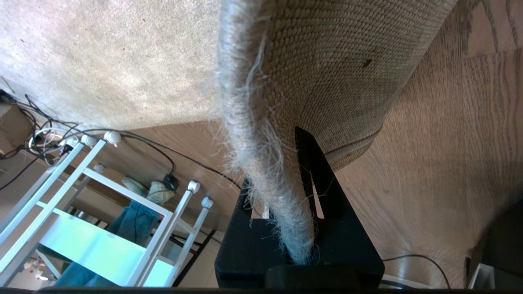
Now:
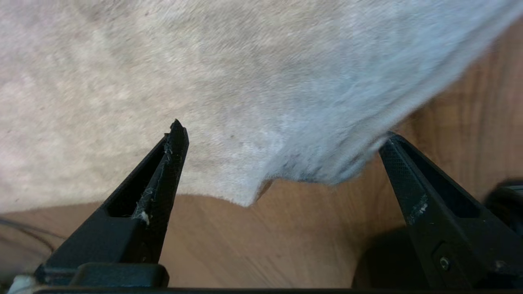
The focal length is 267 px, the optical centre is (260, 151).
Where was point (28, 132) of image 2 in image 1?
[138, 48]
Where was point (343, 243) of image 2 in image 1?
[482, 185]
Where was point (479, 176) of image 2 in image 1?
out of view
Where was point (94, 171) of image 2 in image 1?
[197, 88]
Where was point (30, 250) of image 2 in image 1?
[158, 162]
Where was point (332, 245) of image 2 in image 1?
[463, 186]
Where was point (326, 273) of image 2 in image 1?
[445, 217]
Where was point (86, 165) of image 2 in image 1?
[189, 82]
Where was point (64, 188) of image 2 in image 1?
[174, 106]
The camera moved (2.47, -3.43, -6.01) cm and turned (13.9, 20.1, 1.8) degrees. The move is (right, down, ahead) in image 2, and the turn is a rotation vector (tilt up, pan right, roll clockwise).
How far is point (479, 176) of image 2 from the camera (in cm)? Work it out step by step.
Same point in image 1: out of view, so can't triangulate
Depth by eye ≈ 41.5 cm
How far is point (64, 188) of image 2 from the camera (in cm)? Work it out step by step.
Same point in image 1: (174, 106)
Lens distortion: small
Without the rotation = (174, 106) rotated by (-13.9, -20.1, -1.8) degrees = (53, 174)
Shift in y = 174 - 188 = -14 px
Pixels from centre = 174 - 151 = 23 px
Depth = (focal length · move down - pixels from centre · move ahead) / shift = (267 · (-3.43) - 23 · (-6.01)) / (-14) = (-915.81 - (-138.23)) / (-14) = -777.58 / (-14) = 55.5 cm
